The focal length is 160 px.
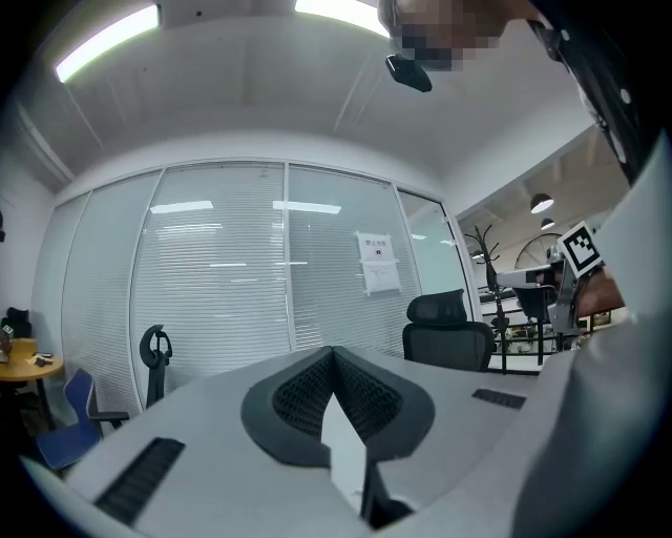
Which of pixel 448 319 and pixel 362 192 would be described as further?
pixel 362 192

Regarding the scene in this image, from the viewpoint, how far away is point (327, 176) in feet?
4.130

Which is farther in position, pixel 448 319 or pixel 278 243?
pixel 278 243

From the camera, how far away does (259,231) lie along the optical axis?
955 mm

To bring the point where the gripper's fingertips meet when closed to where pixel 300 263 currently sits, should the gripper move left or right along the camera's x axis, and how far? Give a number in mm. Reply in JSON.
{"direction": "left", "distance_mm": 214}

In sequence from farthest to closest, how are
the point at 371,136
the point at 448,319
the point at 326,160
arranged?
the point at 371,136 > the point at 326,160 > the point at 448,319

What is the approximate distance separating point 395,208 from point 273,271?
124.2cm

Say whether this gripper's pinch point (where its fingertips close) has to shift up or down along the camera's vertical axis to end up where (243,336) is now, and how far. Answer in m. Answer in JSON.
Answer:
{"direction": "down", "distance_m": 0.318}

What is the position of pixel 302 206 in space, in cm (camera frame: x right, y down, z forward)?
(-22.3, -46.7, 109.9)

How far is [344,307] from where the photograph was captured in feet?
3.289

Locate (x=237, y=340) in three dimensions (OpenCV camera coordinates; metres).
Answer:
(-0.530, 0.393, 0.760)

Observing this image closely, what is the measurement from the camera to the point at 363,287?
1.083 m

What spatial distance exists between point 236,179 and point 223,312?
3.155 ft

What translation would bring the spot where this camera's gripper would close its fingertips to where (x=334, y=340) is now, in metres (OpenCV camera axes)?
(-0.002, 0.382, 0.814)

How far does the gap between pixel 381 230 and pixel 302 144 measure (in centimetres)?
112.2

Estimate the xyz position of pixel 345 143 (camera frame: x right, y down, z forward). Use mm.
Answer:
(139, -1405, 1475)

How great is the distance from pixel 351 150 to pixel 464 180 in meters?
1.600

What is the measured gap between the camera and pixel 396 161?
169.0 cm

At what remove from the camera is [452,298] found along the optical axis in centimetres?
60.3

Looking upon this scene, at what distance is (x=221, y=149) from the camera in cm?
99.4

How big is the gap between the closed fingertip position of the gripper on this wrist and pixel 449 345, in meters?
0.776

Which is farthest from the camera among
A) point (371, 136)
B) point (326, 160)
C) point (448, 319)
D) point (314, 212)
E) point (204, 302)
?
point (371, 136)

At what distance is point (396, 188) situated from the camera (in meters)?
1.506

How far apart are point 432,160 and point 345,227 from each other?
228.4cm

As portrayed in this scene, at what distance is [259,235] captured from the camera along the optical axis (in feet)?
3.110

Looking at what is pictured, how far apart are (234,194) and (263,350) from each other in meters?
1.046
